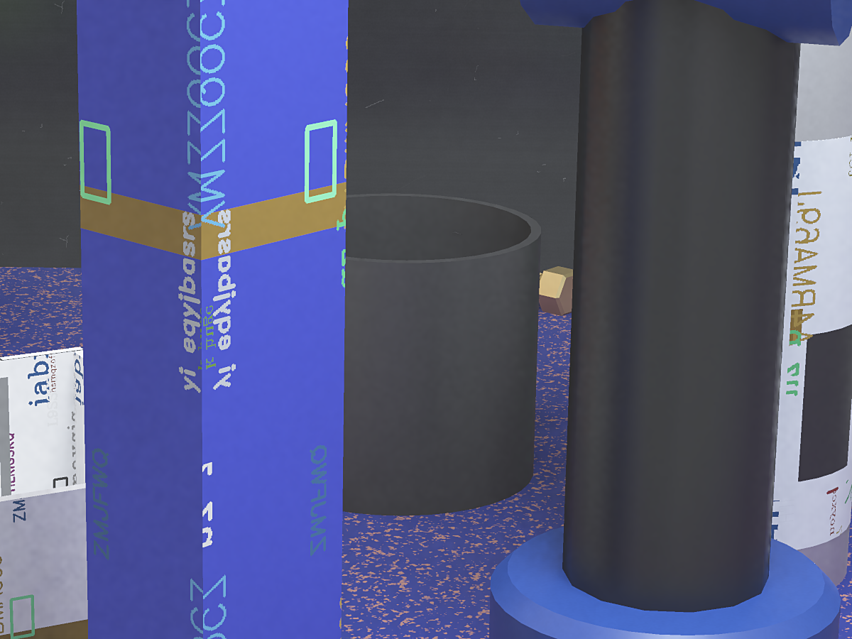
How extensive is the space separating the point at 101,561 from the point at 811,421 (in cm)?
22.2

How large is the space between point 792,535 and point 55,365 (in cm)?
20.0

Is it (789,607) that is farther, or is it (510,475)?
(510,475)

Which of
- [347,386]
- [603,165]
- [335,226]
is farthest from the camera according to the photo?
[347,386]

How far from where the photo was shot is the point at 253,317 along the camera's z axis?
1.684 ft

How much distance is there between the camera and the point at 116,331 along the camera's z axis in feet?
1.706

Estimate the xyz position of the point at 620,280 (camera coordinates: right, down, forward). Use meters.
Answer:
(0.043, -0.009, 0.579)

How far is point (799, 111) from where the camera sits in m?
0.655

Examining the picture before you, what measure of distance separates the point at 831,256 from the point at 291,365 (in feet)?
0.651

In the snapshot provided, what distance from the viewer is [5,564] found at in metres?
0.584

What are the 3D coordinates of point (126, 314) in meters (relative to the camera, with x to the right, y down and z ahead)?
(-0.060, -0.001, 0.517)

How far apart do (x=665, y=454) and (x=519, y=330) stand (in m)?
0.176

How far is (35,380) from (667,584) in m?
0.189

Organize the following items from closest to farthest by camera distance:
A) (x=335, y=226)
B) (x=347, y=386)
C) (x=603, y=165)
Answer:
(x=335, y=226), (x=603, y=165), (x=347, y=386)

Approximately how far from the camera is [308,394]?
53.0cm

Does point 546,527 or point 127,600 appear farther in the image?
point 546,527

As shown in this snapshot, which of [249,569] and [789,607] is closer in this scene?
[249,569]

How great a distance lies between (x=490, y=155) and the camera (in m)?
1.221

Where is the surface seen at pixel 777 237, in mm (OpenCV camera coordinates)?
(79, -18, 582)

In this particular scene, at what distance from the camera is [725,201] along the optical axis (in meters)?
0.570

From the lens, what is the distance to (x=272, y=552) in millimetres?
531

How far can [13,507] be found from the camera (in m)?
0.581

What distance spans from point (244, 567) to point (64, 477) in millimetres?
183
